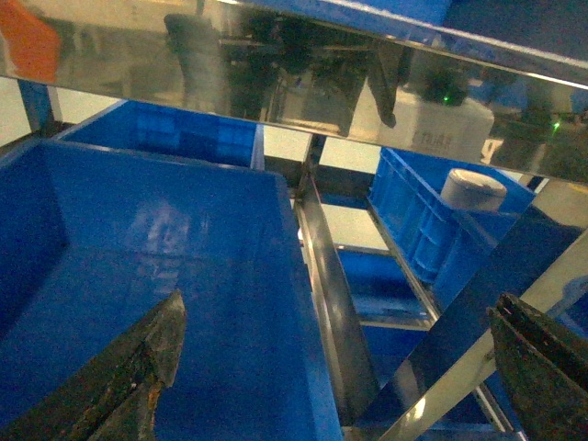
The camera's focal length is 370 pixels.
The z-distance from the camera to the spot at <363, 182> is 1.08 m.
In the depth comparison of the spot at <431, 352> and the spot at <549, 205>, the closer one is the spot at <549, 205>.
The distance between the lens and the spot at <571, 382> is 0.07 m.
The distance between the camera and the spot at <412, 321> comes out to 0.69 m.
In this image, the depth of the spot at <57, 204> is roughly 0.55 m.
Straight-line distance, the spot at <431, 352> to the spot at <549, 205>: 0.15 m.
Measured from the camera, the spot at <68, 274> is 0.53 m away.
